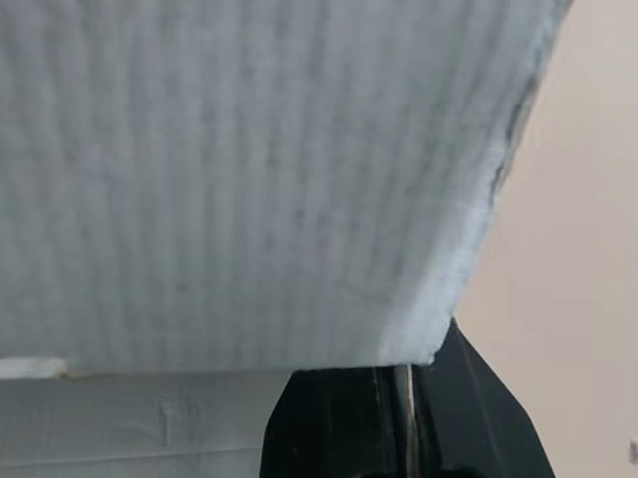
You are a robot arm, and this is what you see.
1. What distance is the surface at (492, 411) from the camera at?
2.5 in
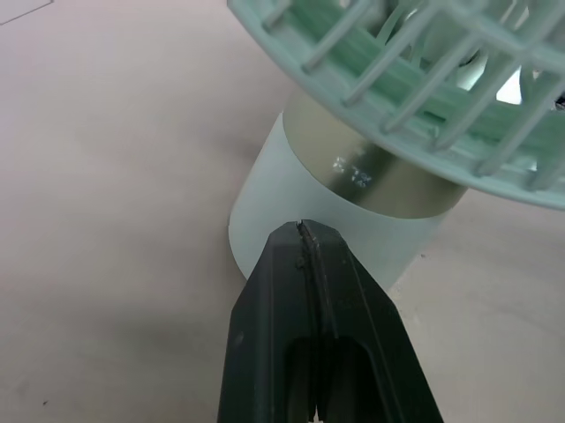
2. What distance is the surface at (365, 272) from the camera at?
2.8 in
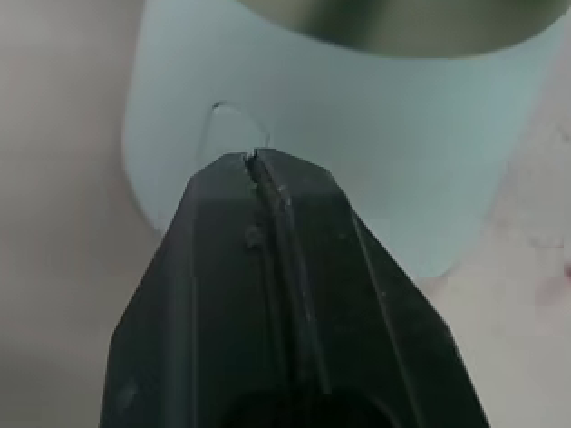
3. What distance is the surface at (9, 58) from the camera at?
5.7 in
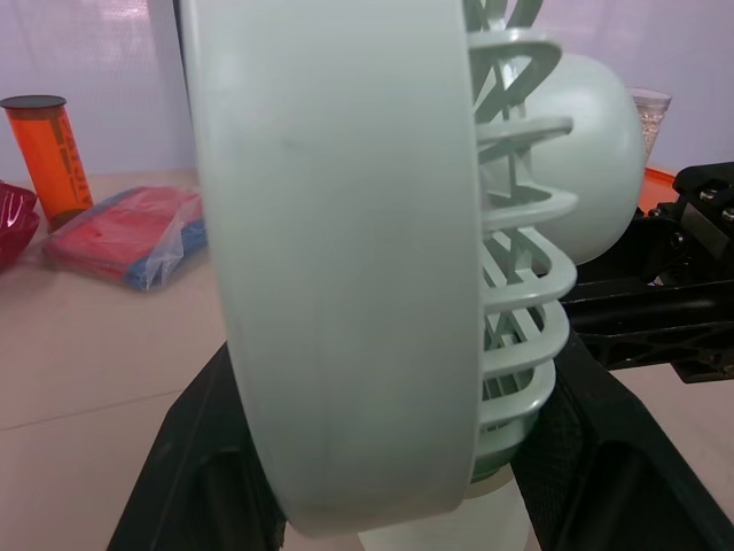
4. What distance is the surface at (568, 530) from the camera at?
2.5 in
